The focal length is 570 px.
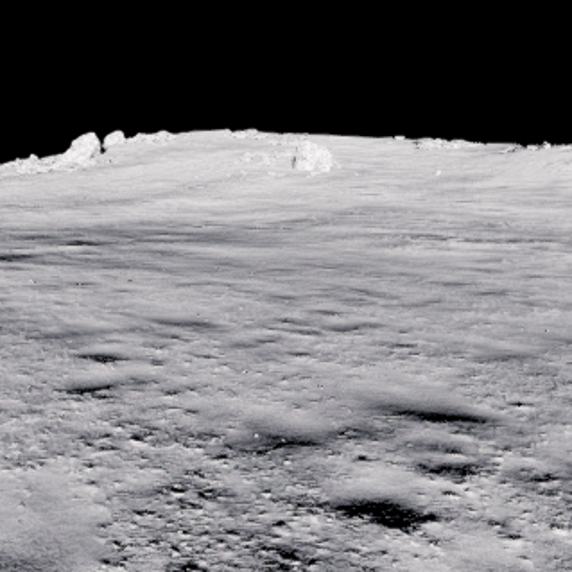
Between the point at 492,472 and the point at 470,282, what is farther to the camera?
the point at 470,282

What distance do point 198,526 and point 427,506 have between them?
158cm

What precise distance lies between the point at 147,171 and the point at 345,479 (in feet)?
142

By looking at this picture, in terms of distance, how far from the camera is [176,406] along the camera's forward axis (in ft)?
19.2

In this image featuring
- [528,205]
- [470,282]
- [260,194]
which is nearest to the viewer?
[470,282]

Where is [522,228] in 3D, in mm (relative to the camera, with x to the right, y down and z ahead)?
(8818, -2360, 22928)

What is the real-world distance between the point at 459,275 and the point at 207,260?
20.2ft

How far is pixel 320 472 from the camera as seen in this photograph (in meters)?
4.79

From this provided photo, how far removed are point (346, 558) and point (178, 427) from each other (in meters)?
2.07

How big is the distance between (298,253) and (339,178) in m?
24.8

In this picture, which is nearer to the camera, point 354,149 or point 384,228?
point 384,228

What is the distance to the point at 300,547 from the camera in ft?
12.7

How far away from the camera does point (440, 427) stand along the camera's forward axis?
5.77m

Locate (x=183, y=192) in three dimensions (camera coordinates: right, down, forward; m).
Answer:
(-6.84, -6.22, 37.11)

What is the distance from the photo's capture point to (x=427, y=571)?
12.4 feet

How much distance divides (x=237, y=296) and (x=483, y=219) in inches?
680

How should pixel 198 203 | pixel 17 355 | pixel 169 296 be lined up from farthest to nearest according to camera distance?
pixel 198 203 > pixel 169 296 > pixel 17 355

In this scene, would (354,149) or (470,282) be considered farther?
(354,149)

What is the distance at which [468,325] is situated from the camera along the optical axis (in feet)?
31.6

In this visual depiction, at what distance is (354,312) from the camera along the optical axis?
10.1m

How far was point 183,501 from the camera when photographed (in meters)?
4.25

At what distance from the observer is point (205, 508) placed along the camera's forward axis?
4184 millimetres

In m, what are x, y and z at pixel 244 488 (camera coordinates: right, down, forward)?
(-0.33, 1.40, 4.47)
